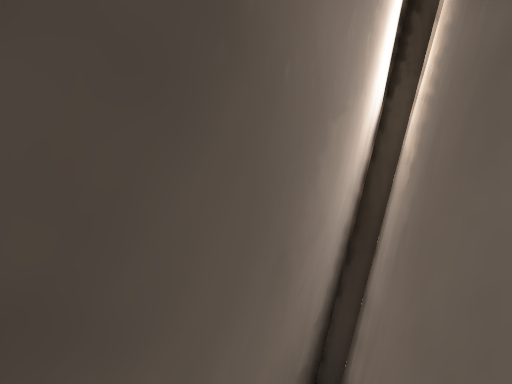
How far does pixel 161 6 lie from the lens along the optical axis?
0.179 m

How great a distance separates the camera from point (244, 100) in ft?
0.978

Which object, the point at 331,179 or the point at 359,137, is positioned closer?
the point at 331,179

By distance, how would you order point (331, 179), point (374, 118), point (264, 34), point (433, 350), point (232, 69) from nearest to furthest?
point (433, 350) → point (232, 69) → point (264, 34) → point (331, 179) → point (374, 118)

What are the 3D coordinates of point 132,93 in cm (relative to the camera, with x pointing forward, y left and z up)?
(17.5, 5.3, 4.2)

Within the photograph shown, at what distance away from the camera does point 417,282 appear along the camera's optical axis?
305 mm

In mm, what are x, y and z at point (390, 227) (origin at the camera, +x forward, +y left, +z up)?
(1050, -347, -92)

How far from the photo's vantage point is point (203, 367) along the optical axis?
35.8 cm

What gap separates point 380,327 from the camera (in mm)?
547

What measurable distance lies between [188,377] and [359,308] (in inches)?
90.98

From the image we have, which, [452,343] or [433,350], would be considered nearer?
[452,343]

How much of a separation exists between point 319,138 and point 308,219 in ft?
0.520

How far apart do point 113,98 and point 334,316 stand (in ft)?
8.367

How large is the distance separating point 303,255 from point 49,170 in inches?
25.76

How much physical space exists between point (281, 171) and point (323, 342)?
207.6 cm

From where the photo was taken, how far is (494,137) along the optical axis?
0.592ft

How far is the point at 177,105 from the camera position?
0.212 metres

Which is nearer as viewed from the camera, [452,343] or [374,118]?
[452,343]

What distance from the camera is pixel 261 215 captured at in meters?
0.418

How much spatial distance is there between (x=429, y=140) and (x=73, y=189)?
1.561 feet

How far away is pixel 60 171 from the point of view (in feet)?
0.482

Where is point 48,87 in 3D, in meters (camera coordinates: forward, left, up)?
(0.133, 0.068, 0.034)

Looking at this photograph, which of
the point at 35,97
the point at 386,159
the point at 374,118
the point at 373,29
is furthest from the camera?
the point at 386,159
